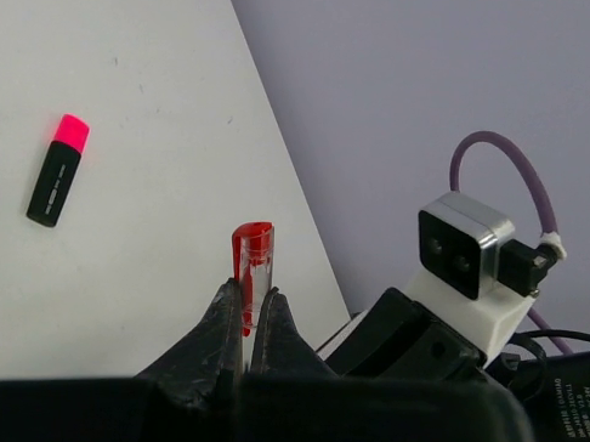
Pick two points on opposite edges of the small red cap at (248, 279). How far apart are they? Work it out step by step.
True span ≈ 1.1 cm
Endpoints: (236, 279), (271, 279)
Span in pixels = 271 - 236 = 35 px
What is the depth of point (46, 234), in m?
0.385
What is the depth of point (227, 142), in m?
0.624
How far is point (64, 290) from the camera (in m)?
0.384
